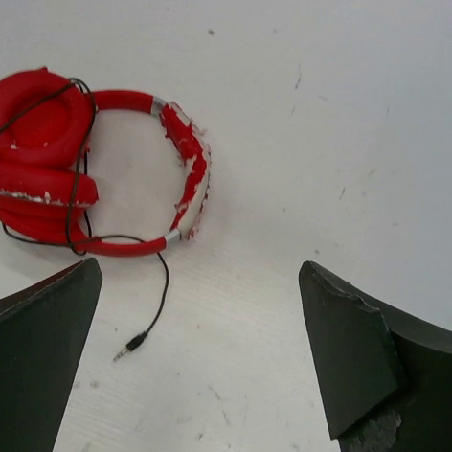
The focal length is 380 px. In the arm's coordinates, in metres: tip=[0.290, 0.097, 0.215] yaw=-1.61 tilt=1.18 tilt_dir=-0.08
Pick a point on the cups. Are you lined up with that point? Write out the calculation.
Cups: pixel (36, 126)
Spot straight below the gripper: (184, 308)
Offset right in the image ≈ -0.128 m
Offset up in the image ≈ 0.140 m
Image right, in the arm's axes = (cos(yaw), sin(yaw)) = (cos(-1.61), sin(-1.61)) = (-0.039, -0.999)
Image up, in the arm's axes = (-sin(yaw), cos(yaw)) = (0.999, -0.039)
Move = offset right × image right + offset up × image up = -0.128 × (-0.039, -0.999) + 0.140 × (0.999, -0.039) = (0.145, 0.122) m
Target = tip + move = (0.290, 0.097) + (0.145, 0.122) = (0.435, 0.219) m
Length of the move = √(0.145² + 0.122²) = 0.189 m
Lined up (within 0.02 m)? 0.189 ≥ 0.02, so no
